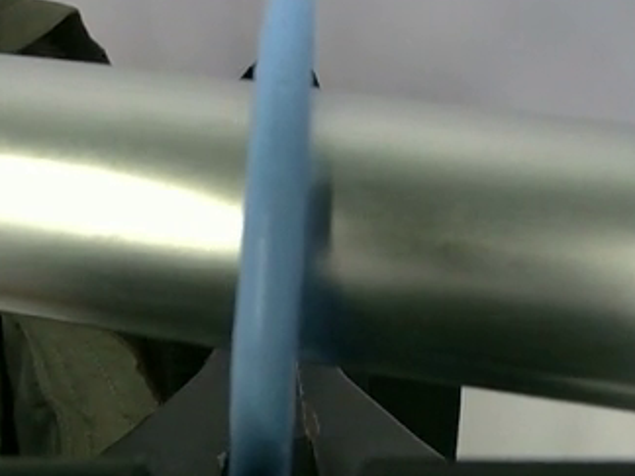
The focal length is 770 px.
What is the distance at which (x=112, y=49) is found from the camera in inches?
20.21

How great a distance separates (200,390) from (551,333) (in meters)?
0.04

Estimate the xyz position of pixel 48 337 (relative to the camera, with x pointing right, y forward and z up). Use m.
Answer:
(-0.099, 0.276, -0.037)

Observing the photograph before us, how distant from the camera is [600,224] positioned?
3.63 inches

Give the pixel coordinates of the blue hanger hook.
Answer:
(277, 241)

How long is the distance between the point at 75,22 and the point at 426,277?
263 millimetres

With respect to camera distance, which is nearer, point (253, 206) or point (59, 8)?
point (253, 206)

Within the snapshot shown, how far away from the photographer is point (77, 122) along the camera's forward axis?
100 mm

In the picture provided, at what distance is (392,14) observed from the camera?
490 millimetres

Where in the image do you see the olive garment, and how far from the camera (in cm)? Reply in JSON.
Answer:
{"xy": [18, 369], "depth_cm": 28.9}

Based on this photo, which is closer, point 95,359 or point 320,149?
point 320,149

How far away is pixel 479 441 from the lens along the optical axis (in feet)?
1.85

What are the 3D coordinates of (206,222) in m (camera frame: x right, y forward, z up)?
(-0.014, 0.095, 0.002)

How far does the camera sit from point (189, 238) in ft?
0.31

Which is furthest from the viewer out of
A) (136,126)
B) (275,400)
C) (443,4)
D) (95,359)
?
(443,4)

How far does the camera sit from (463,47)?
51.5 centimetres

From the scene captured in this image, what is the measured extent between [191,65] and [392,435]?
473 millimetres

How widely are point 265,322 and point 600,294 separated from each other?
0.04 metres

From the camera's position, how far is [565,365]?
0.10m
